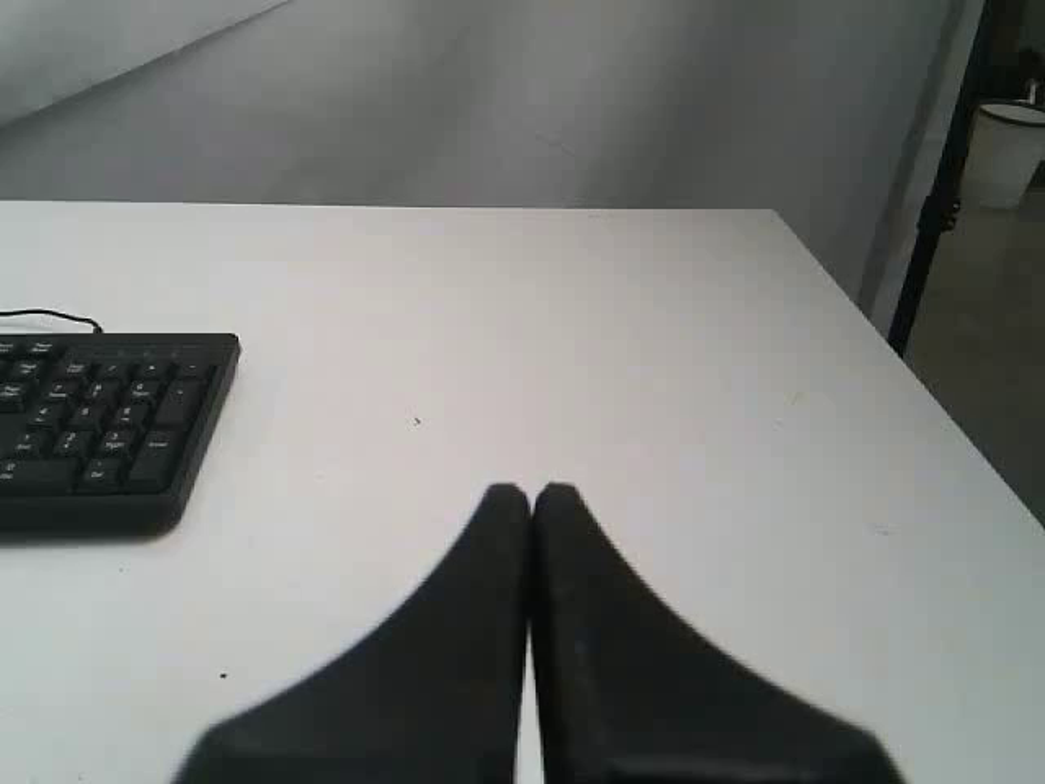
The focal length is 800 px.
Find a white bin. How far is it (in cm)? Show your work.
Location: (1011, 151)
Endpoints: (994, 208), (1017, 101)
Apparent span = sqrt((1017 - 994)**2 + (208 - 101)**2) = 109 px
Actual span ~ 37.0 cm
Distance = focal length * actual span / apparent span = 800 * 37.0 / 109 = 271.6 cm
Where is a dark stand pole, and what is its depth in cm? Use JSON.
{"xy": [951, 177], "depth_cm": 86.8}
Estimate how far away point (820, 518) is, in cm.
37.7
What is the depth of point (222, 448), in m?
0.398
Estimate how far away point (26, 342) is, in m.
0.415
